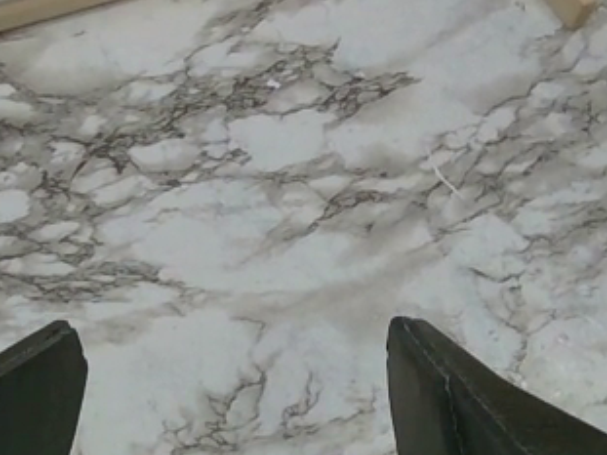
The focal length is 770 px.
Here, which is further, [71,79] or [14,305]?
[71,79]

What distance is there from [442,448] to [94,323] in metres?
0.31

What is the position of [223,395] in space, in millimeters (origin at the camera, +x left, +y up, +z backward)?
(39, -82, -373)

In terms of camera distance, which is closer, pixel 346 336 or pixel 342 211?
pixel 346 336

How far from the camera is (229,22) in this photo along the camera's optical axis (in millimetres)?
494

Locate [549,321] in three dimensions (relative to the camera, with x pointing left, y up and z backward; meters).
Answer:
(-0.130, -0.050, -0.410)

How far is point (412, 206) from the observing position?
17.25 inches

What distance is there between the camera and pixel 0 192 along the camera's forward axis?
1.366 feet

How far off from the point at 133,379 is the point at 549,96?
12.13 inches

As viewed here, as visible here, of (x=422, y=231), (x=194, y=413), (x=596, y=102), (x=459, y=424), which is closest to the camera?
(x=459, y=424)

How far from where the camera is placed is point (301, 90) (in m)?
0.47

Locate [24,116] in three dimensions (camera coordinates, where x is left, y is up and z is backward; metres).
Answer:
(0.164, 0.065, -0.443)

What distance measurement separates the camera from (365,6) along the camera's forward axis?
0.51 m

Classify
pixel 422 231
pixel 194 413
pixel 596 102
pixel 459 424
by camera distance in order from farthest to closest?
pixel 596 102
pixel 422 231
pixel 194 413
pixel 459 424

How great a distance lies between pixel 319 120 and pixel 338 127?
13 millimetres

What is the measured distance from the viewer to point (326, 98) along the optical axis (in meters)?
0.47

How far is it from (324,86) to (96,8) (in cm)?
15.7

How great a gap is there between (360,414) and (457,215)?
0.429 feet

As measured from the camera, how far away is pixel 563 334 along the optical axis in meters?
0.41

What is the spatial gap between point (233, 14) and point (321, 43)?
0.06m

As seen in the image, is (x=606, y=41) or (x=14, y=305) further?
(x=606, y=41)

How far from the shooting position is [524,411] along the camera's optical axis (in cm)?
9.6

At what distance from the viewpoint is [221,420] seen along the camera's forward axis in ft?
1.20
